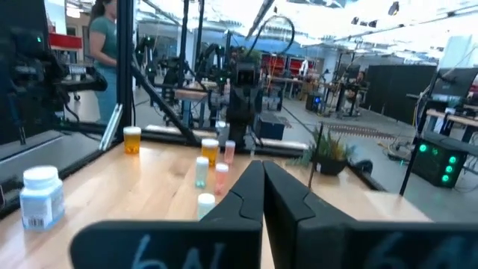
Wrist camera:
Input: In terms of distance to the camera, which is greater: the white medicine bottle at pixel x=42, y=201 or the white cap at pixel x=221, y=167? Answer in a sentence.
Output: Between the white medicine bottle at pixel x=42, y=201 and the white cap at pixel x=221, y=167, the one lying at greater depth is the white cap.
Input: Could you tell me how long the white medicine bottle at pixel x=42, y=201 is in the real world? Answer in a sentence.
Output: The estimated length of the white medicine bottle at pixel x=42, y=201 is 94 mm.
